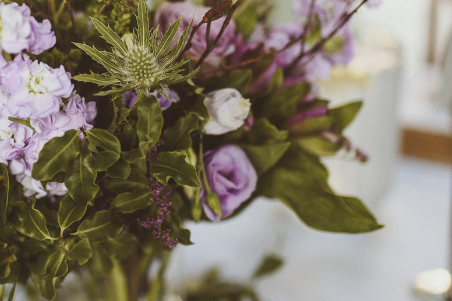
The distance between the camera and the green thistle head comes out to 20.3 inches.
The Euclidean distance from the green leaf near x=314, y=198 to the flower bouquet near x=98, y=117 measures 5.3 inches.
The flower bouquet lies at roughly 22.4 inches from the camera.
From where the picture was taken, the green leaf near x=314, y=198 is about 23.7 inches away.
